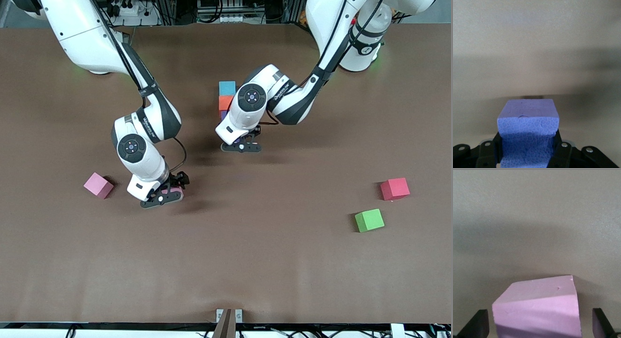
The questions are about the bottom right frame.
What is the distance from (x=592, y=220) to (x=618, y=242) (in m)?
0.03

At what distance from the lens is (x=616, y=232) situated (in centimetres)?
16.7

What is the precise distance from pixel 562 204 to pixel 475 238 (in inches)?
3.83

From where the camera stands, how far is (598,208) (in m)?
0.17

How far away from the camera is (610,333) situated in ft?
0.36

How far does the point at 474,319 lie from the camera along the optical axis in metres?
0.14

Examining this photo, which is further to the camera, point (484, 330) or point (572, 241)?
point (572, 241)

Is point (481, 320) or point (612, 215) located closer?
point (481, 320)

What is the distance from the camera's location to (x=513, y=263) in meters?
0.19

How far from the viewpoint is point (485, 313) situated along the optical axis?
0.15 metres

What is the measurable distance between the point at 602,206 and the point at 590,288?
83 millimetres

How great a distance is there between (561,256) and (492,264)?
0.239 feet

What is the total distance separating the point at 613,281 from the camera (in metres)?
0.17

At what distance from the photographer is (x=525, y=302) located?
12.9cm

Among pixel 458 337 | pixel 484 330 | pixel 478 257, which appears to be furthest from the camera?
pixel 478 257

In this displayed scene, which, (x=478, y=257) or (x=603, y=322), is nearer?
(x=603, y=322)

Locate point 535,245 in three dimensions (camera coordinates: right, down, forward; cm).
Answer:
(-0.1, -0.9, 18.1)

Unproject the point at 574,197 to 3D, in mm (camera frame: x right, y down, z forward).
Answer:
(37, -55, 169)

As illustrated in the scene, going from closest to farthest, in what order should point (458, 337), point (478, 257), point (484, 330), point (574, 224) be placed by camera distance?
1. point (458, 337)
2. point (484, 330)
3. point (574, 224)
4. point (478, 257)

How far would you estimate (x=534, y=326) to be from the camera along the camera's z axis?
0.13 meters

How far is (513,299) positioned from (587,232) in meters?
0.09

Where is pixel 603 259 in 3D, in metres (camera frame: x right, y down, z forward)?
(0.067, 0.006, 0.172)

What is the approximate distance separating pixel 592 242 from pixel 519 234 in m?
0.07
